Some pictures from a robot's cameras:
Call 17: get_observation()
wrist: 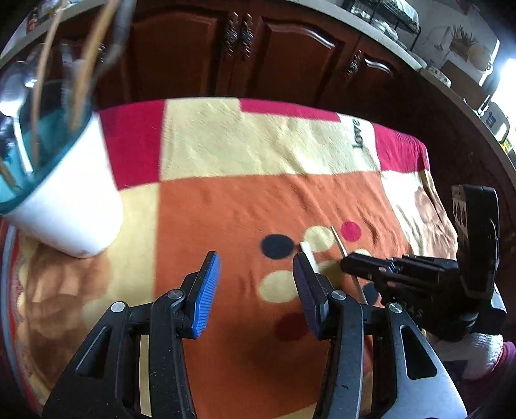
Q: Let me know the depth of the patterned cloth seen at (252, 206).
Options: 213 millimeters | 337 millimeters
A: 213 millimeters
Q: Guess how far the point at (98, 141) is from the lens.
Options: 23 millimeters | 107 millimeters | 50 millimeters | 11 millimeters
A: 107 millimeters
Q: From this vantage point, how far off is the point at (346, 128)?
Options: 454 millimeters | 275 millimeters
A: 275 millimeters
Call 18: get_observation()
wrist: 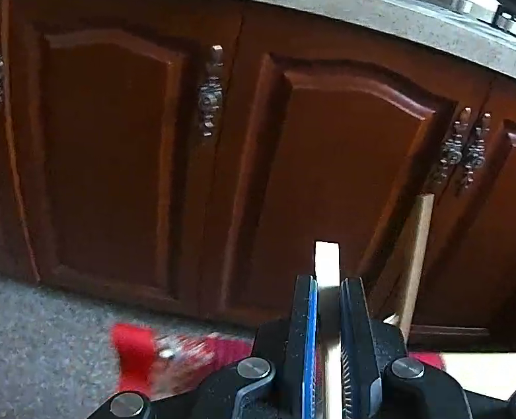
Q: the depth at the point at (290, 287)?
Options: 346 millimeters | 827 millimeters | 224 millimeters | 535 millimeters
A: 827 millimeters
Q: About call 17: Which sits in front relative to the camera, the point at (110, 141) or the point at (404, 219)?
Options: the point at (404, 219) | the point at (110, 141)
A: the point at (110, 141)
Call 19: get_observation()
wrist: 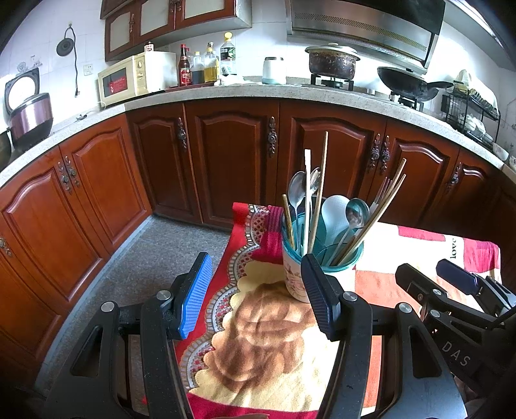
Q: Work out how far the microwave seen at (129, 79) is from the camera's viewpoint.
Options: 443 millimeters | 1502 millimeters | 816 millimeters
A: 816 millimeters
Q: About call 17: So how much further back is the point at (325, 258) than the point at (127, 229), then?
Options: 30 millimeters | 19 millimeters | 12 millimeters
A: 30 millimeters
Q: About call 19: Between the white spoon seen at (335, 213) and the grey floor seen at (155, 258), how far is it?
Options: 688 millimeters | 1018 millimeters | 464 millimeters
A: 1018 millimeters
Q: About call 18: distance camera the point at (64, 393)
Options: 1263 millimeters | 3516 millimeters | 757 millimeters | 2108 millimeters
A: 757 millimeters
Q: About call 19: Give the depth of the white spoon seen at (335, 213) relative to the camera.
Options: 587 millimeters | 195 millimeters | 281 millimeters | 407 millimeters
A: 281 millimeters
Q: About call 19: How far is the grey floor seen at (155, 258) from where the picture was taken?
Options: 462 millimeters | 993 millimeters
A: 993 millimeters
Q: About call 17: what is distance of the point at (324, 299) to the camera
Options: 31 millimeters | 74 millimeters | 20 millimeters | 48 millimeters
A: 74 millimeters
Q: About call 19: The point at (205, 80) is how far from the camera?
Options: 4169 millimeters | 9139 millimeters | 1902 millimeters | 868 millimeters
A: 868 millimeters
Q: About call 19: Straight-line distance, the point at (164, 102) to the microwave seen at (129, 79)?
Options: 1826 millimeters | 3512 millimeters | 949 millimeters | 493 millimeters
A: 493 millimeters
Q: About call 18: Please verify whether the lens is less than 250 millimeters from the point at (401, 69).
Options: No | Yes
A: No
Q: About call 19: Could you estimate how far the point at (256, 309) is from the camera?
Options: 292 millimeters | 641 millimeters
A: 292 millimeters
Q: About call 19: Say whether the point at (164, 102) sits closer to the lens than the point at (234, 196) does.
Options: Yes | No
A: Yes
